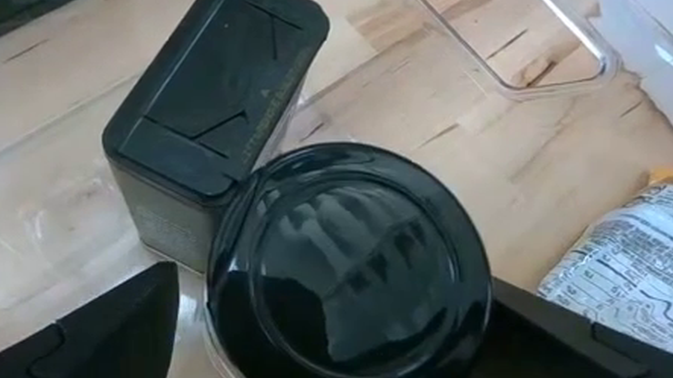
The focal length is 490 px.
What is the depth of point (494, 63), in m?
0.23
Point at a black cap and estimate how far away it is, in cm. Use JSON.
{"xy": [351, 278], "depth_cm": 7.6}
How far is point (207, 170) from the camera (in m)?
0.10
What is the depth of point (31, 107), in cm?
19.0
